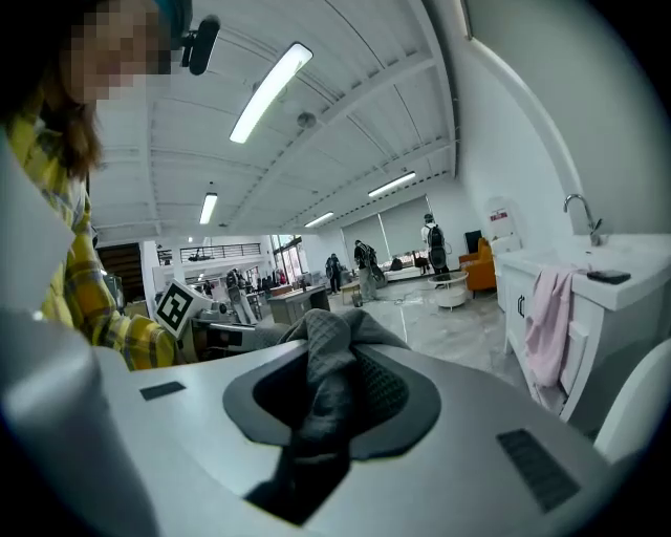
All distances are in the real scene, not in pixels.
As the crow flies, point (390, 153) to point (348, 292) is 3.42 metres.
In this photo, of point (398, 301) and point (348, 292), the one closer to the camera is point (398, 301).
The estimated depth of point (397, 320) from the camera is 2.25 metres.
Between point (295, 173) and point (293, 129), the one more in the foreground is point (293, 129).
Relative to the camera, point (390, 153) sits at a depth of 2.75 metres.
